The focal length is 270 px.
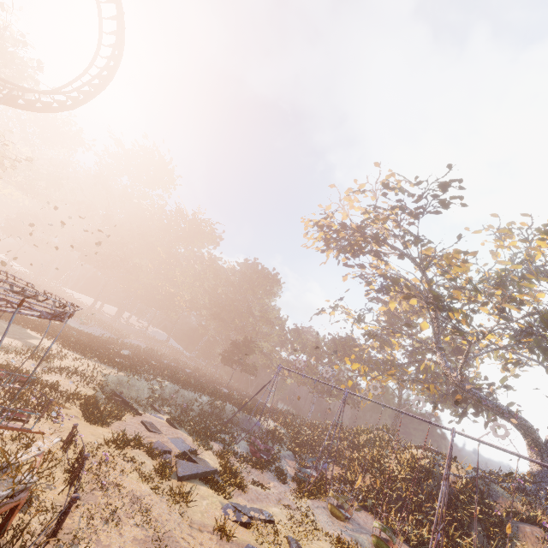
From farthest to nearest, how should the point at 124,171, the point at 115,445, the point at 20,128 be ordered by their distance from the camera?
the point at 124,171
the point at 20,128
the point at 115,445

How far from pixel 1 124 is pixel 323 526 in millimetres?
68146

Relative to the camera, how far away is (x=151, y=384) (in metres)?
21.5

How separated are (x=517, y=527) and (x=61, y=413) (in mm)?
24785

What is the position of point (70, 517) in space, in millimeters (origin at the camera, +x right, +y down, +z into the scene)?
(-4514, 5407, 6082)

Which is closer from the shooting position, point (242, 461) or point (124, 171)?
point (242, 461)

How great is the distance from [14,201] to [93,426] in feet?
286

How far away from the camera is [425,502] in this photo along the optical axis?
17266mm

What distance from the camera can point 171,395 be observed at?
874 inches

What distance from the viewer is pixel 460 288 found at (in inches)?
965

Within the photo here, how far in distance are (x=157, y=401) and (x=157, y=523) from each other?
15.1 m

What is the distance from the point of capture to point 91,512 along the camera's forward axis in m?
6.48

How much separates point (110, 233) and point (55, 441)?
59.4 metres

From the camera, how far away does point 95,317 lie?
55406 mm

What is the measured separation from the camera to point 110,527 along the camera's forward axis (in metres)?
6.25

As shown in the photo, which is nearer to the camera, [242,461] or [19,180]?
[242,461]

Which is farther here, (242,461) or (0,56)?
(0,56)

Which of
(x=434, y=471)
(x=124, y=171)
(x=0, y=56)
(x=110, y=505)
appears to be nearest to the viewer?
(x=110, y=505)

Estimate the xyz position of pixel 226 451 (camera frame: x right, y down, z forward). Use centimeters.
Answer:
(-271, 1012, 1560)

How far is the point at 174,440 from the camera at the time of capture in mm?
14570

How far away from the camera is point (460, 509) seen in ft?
54.4

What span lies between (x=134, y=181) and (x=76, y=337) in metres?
51.6

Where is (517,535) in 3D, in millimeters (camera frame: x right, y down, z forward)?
(14017, 15051, 15766)
